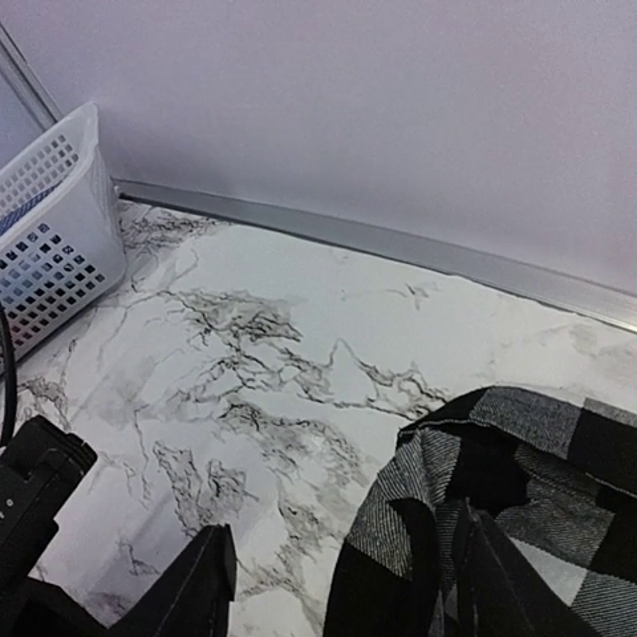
**Give me the fingertip distance to the white plastic basket at x=57, y=259. In millimeters, please. Roughly is fine.**
Roughly 291 mm

**How far ahead, along the approach direction, is the black-and-white checked cloth shirt at x=527, y=511 from the gripper fingers? In millimeters, please. Roughly is fine.**
Roughly 33 mm

**Which way should the end effector shift to line up with the black-and-white checked cloth shirt at x=527, y=511, left or right?**
Right

